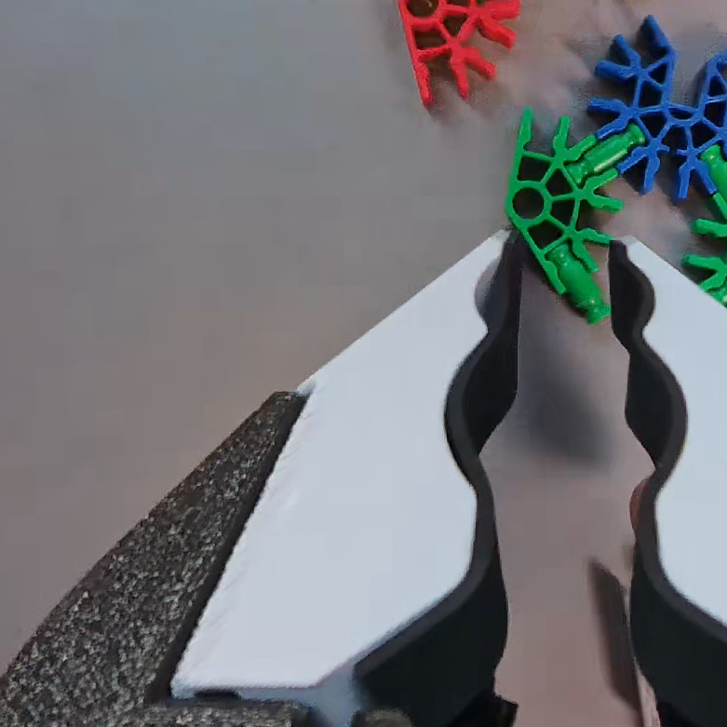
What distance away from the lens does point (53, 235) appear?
6.63 inches

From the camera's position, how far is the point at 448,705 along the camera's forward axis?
7.6 cm

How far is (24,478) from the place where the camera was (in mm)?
172

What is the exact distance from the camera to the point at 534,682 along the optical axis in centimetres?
15.8

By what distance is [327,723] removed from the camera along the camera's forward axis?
0.221 feet

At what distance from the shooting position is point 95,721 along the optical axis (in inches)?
2.77
